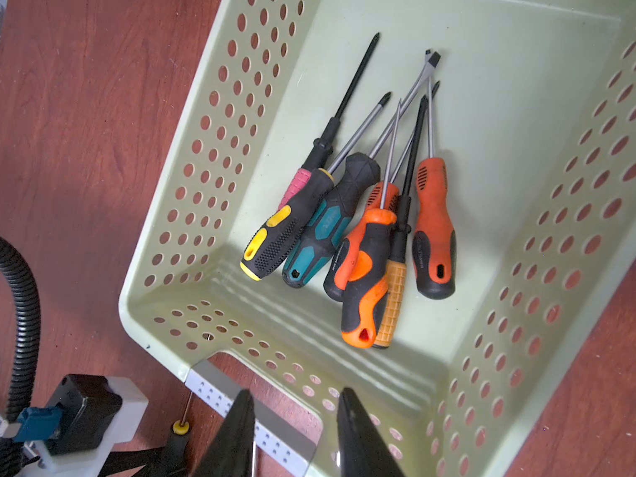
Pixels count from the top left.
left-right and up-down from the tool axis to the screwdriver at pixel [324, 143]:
right by 1.6 centimetres, then up by 5.9 centimetres
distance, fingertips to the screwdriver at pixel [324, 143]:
16.8 centimetres
